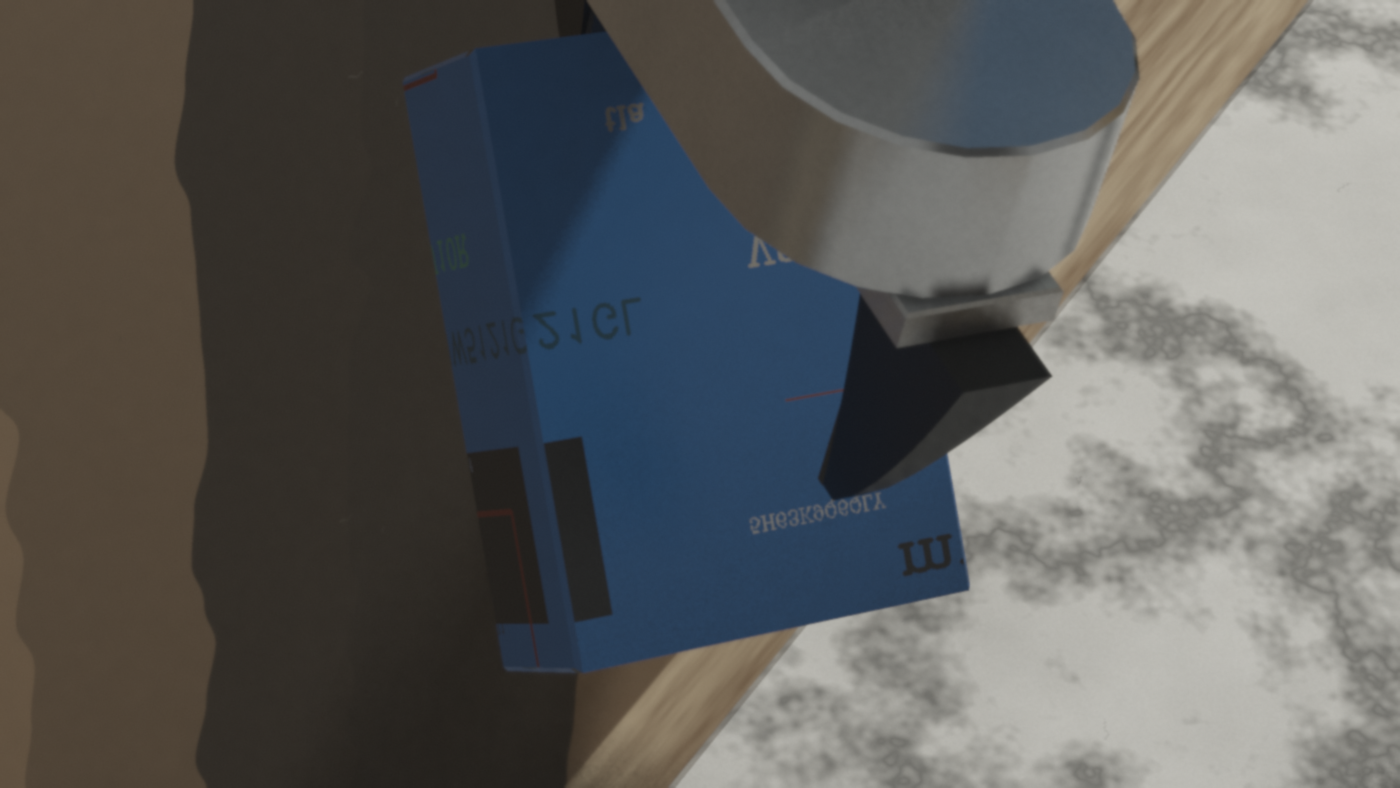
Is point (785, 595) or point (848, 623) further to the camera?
point (848, 623)

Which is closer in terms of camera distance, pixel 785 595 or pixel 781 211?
pixel 781 211

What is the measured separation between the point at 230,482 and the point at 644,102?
0.877m

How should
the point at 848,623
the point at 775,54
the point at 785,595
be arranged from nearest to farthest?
the point at 775,54 → the point at 785,595 → the point at 848,623

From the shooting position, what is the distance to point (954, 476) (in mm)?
837

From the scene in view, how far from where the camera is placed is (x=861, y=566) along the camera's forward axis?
52.0cm

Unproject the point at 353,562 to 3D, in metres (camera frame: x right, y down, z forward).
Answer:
(-0.151, 0.073, 1.511)

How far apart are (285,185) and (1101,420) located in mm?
511

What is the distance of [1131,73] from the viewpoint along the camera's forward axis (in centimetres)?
44.4

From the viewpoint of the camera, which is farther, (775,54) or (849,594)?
(849,594)

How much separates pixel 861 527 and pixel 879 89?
106mm

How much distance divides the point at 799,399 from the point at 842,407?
3.9 centimetres

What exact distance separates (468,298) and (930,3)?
99 millimetres

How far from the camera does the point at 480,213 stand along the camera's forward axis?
1.654 feet

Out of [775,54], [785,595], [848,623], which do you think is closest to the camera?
[775,54]

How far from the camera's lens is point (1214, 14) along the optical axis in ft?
7.987

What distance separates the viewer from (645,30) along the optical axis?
458mm

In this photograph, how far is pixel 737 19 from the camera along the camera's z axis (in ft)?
1.431

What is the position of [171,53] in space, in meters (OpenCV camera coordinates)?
(-0.178, -0.115, 1.171)

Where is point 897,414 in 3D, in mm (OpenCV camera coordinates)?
(26, 3, 461)

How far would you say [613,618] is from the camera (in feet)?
1.647

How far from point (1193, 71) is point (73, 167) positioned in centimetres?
136.5

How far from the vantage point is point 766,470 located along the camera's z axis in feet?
1.686
